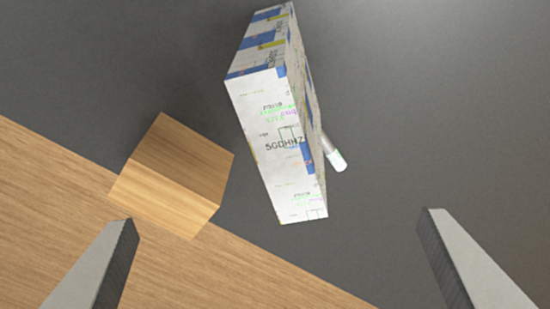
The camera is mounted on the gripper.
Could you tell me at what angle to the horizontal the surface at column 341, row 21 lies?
0 degrees
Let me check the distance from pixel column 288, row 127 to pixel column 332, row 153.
15 centimeters
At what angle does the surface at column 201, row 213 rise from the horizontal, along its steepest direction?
0 degrees
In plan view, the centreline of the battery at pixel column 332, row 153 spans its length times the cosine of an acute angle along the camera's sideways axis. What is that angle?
56 degrees
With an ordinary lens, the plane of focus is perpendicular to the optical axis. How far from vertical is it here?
55 degrees
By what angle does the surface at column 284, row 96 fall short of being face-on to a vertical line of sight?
0 degrees
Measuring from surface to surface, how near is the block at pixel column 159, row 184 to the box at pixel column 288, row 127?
6 centimeters
